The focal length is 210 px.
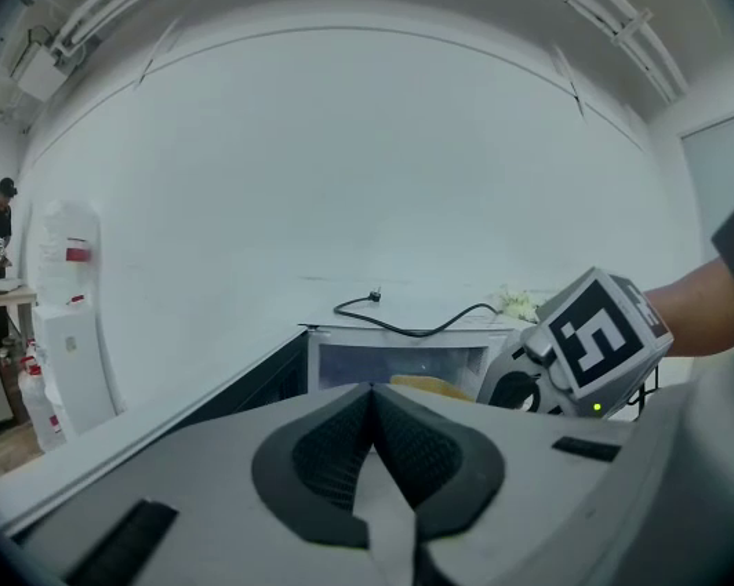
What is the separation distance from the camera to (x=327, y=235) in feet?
2.037

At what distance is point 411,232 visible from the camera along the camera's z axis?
62.6 cm

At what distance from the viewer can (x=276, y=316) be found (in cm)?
64.1

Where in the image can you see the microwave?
(388, 360)

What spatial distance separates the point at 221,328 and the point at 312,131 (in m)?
0.753

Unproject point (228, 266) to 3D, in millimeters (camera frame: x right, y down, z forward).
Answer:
(-466, -81, 627)

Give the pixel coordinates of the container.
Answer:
(429,388)

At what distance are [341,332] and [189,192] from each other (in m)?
0.820

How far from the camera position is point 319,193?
60.9cm

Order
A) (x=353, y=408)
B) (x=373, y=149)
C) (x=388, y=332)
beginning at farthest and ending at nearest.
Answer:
1. (x=373, y=149)
2. (x=388, y=332)
3. (x=353, y=408)

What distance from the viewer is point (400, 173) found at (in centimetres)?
60.7

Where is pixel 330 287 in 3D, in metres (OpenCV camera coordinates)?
(-0.112, -0.016, 0.634)

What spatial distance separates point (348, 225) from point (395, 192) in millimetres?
186

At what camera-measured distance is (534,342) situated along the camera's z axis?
157mm

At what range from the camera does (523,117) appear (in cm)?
59.5

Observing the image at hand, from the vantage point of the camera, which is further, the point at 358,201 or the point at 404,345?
the point at 358,201

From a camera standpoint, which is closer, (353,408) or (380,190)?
(353,408)

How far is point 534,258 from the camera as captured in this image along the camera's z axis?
2.132 ft

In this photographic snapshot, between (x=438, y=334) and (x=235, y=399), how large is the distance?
280mm
